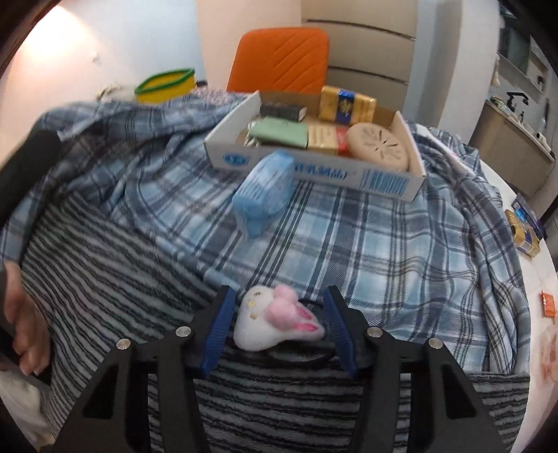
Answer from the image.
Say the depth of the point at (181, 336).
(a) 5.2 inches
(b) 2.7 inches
b
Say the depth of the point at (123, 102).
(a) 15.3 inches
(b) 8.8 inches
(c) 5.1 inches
b
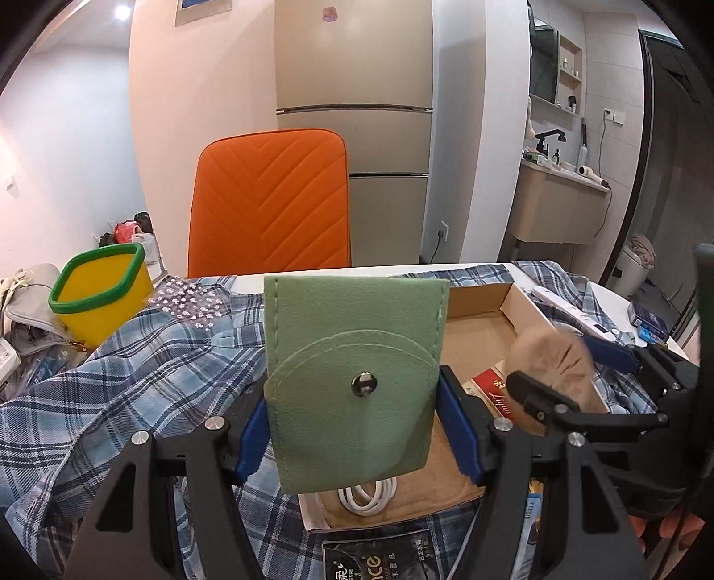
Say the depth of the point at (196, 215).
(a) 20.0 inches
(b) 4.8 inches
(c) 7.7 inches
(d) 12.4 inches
a
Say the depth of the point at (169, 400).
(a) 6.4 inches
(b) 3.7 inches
a
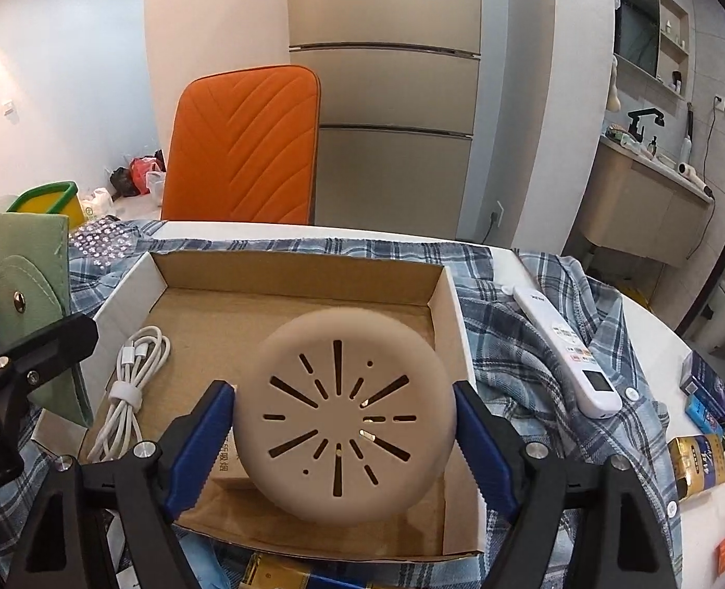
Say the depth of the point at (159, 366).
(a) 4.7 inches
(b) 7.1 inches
b
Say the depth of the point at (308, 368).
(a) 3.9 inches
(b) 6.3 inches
a
